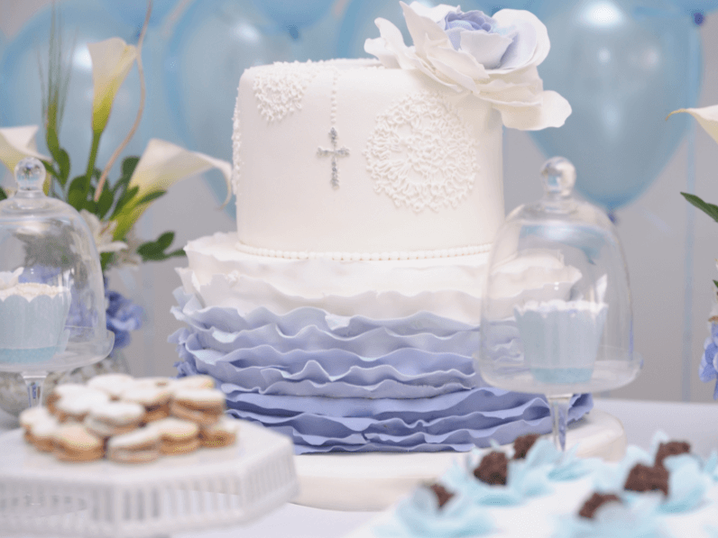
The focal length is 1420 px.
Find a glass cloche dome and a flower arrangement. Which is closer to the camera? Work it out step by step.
Glass cloche dome: pixel (556, 297), depth: about 94.0 cm
Flower arrangement: pixel (477, 58), depth: about 108.9 cm
Compare the depths: 94.0 < 108.9
Closer: glass cloche dome
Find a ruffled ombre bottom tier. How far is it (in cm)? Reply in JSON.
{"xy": [357, 378], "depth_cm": 105.6}
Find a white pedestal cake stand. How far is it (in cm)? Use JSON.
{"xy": [419, 469], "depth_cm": 103.6}
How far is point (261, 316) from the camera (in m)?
1.071
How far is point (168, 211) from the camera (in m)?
1.596
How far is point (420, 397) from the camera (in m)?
1.069
